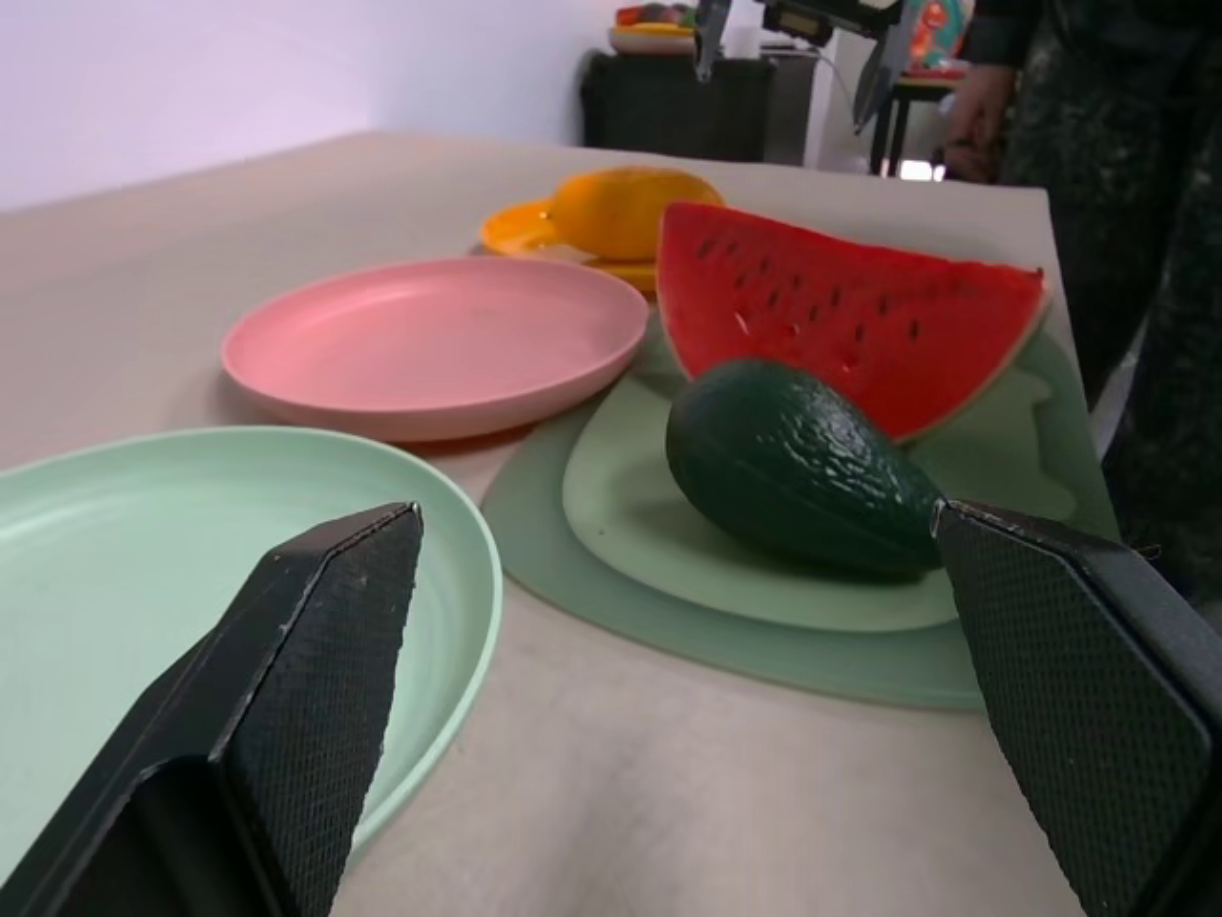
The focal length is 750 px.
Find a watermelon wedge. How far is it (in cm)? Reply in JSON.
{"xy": [909, 333], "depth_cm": 25.4}
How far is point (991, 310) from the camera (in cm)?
23.9
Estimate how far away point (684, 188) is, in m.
0.459
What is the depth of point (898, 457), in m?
0.213
